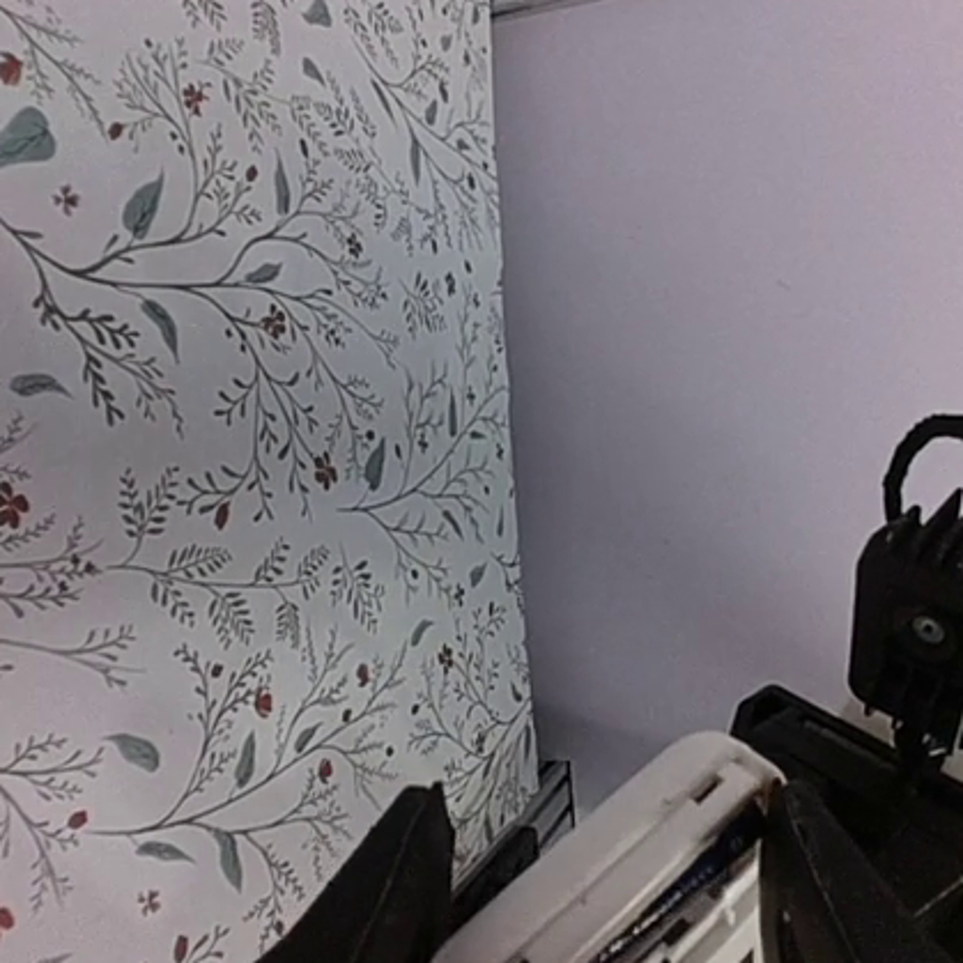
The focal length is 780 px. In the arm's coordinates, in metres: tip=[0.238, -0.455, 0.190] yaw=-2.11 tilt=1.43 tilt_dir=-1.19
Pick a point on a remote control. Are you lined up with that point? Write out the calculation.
Remote control: at (630, 860)
Spot straight below the gripper: (602, 827)
Gap right in the picture ≈ -0.011 m, after correcting for the viewing angle (in raw pixels, the point is right of the landing spot)
Gap up in the picture ≈ -0.003 m
Picture right, in the arm's axes = (cos(yaw), sin(yaw)) = (cos(-2.11), sin(-2.11)) = (-0.513, -0.858)
Picture up, in the arm's axes = (-sin(yaw), cos(yaw)) = (0.858, -0.513)
Move = gap right × picture right + gap up × picture up = -0.011 × (-0.513, -0.858) + (-0.003) × (0.858, -0.513) = (0.003, 0.011) m
Goal = tip + move = (0.238, -0.455) + (0.003, 0.011) = (0.241, -0.444) m
Distance to move = √(0.003² + 0.011²) = 0.011 m
Lined up (within 0.02 m)? 0.011 < 0.02, so yes
